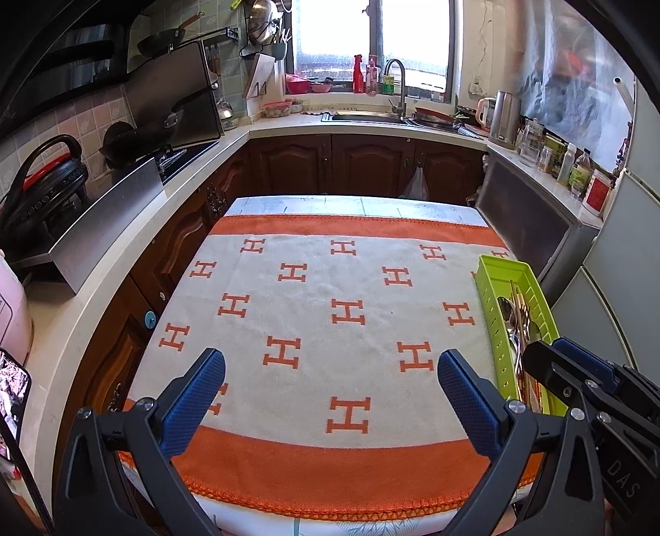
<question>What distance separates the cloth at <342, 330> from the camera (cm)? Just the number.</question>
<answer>34.1</answer>
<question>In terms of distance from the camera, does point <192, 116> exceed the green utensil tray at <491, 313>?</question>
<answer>yes</answer>
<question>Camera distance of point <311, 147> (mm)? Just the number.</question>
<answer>969</answer>
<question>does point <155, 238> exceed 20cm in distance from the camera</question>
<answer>yes</answer>
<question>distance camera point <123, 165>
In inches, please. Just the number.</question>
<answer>22.3</answer>
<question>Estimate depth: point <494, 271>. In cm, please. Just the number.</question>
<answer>39.6</answer>
